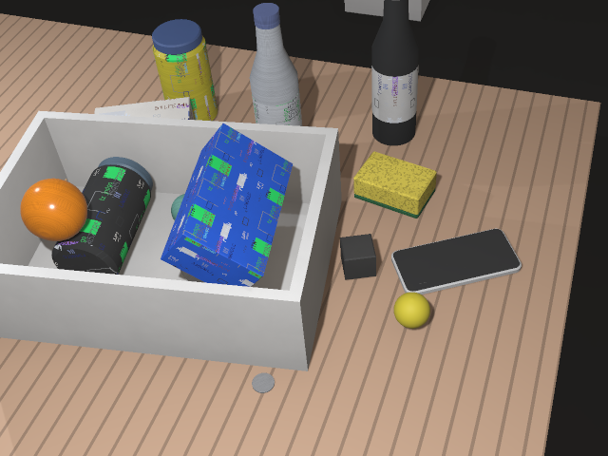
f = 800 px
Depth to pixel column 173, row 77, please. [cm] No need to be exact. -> 108
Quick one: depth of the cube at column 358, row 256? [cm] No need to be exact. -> 91
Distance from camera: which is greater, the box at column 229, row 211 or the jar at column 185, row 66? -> jar
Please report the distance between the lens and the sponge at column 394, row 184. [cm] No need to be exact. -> 99
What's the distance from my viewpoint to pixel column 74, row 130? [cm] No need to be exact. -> 100
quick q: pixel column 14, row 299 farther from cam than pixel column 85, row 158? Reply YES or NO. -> NO
